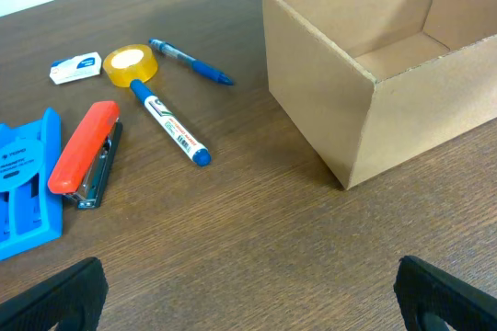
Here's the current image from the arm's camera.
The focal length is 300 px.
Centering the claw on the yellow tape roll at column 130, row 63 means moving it 5 inches left and 1 inch up.
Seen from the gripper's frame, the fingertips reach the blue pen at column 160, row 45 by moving 4 inches left, 2 inches up and 12 inches forward.
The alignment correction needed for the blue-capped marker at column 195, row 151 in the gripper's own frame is 2 inches left and 1 inch down.
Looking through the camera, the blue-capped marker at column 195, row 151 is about 10 inches away.
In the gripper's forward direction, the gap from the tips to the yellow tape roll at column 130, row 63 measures 10 inches.
